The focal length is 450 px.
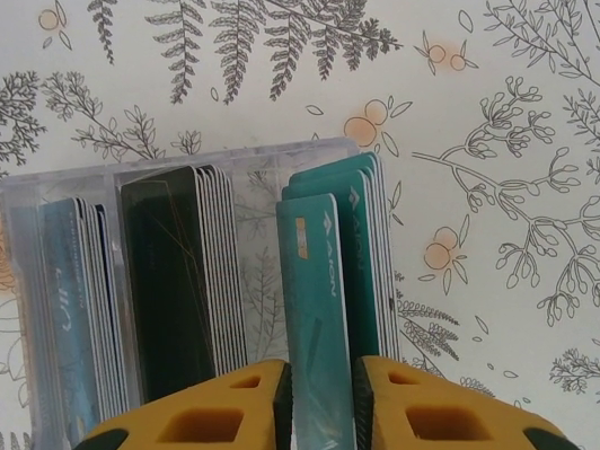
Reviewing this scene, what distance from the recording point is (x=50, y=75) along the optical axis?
172 mm

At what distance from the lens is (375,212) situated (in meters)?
0.094

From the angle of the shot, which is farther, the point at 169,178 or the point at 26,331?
the point at 26,331

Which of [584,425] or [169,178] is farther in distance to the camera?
[584,425]

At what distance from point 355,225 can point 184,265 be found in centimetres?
5.0

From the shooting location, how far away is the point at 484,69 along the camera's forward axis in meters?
0.173

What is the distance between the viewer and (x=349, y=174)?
0.099 m

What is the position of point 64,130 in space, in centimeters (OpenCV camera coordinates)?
(-9.0, -3.6, 17.3)

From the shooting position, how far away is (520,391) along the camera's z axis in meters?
0.178

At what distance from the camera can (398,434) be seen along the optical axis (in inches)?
2.43

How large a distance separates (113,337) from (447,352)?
0.407ft

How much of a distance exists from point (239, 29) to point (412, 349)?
14.3 centimetres

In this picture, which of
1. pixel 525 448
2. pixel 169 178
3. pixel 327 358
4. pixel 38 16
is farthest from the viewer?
pixel 38 16

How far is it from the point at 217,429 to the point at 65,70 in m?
0.155

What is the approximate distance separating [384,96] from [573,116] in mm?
78

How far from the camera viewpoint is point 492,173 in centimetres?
17.4

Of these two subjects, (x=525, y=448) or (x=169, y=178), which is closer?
(x=525, y=448)

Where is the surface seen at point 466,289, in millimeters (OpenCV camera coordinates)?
(67, 26, 176)

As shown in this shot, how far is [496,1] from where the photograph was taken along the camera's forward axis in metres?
0.171

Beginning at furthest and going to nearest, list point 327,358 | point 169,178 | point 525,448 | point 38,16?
1. point 38,16
2. point 169,178
3. point 327,358
4. point 525,448

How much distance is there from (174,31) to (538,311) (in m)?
0.183

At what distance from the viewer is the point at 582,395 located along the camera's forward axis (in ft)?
0.584

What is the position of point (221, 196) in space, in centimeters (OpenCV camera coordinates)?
(-2.0, -0.7, 11.3)
